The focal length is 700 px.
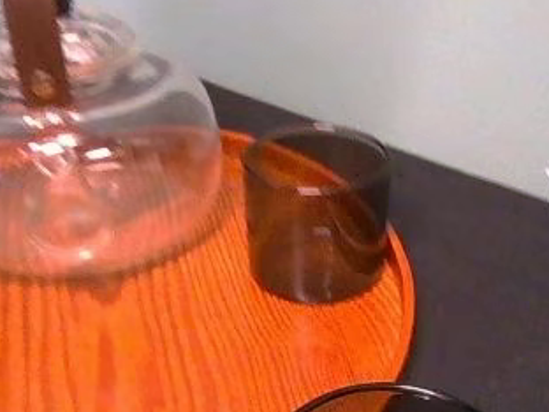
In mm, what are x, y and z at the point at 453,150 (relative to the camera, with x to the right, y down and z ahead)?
(116, -36, 447)

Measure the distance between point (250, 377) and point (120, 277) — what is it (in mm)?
95

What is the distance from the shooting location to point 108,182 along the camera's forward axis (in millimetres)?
307

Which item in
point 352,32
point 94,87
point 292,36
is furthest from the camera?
point 292,36

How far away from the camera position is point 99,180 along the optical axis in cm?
30.6

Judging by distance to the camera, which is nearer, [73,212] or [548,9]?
[73,212]

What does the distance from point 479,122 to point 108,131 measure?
0.758 feet

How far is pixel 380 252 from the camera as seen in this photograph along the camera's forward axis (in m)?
0.31

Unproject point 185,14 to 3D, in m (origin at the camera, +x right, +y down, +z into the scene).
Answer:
(-0.068, -0.150, 0.584)

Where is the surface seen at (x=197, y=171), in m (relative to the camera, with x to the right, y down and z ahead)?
(-0.035, -0.015, 0.339)

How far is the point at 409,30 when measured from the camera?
441 millimetres

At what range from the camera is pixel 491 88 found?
1.354 ft

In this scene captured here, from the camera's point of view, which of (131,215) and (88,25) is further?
(88,25)

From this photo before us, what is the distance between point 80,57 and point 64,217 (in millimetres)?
70

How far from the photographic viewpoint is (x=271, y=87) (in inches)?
21.47

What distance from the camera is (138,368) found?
0.28m

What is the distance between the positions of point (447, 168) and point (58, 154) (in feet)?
0.79

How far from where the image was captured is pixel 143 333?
0.30 meters

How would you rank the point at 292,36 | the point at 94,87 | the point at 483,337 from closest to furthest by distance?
the point at 483,337
the point at 94,87
the point at 292,36

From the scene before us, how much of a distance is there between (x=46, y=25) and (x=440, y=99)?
0.25 meters

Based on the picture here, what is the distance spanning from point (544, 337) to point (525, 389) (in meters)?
0.04

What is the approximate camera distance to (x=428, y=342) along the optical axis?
0.29 metres

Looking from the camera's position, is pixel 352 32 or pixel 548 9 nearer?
pixel 548 9
